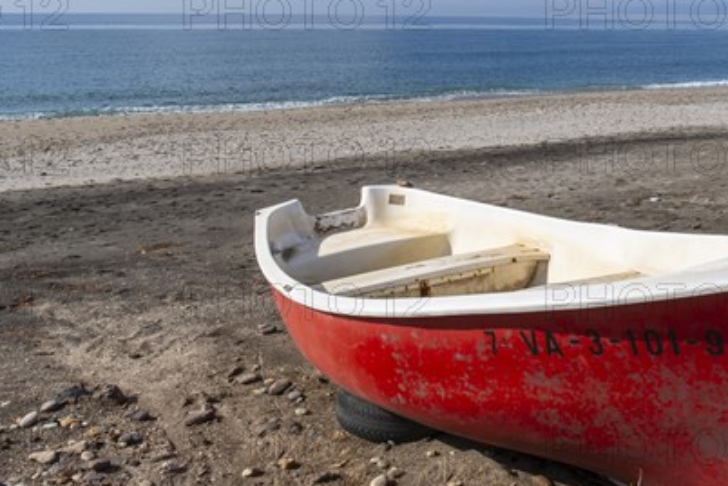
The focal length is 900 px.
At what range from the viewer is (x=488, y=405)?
14.4ft

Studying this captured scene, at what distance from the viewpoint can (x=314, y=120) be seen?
2449 cm

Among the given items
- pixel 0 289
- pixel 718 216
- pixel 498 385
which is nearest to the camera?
pixel 498 385

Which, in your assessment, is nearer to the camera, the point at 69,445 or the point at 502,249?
the point at 69,445

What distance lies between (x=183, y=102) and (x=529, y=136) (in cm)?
1974

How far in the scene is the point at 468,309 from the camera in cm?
421

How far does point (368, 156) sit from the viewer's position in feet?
55.9

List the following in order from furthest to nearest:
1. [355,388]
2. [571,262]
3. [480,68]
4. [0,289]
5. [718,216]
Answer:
[480,68], [718,216], [0,289], [571,262], [355,388]

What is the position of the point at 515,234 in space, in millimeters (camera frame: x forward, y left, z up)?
(6672, -1114, 61)

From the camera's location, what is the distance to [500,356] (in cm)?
423

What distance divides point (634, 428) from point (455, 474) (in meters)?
1.10

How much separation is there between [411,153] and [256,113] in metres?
10.8

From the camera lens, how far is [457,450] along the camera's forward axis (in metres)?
5.04

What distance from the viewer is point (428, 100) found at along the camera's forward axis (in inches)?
1313

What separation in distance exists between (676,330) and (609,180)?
10011mm

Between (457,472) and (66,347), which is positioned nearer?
(457,472)

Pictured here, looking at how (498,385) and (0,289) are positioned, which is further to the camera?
(0,289)

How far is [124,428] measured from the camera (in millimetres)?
5646

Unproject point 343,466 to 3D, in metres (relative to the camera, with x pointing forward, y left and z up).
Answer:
(5.04, 0.12, -1.23)

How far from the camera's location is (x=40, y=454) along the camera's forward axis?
529cm

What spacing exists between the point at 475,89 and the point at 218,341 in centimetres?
3603

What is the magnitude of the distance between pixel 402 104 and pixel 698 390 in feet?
88.9

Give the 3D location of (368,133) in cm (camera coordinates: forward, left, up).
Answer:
(2112, -11, 257)
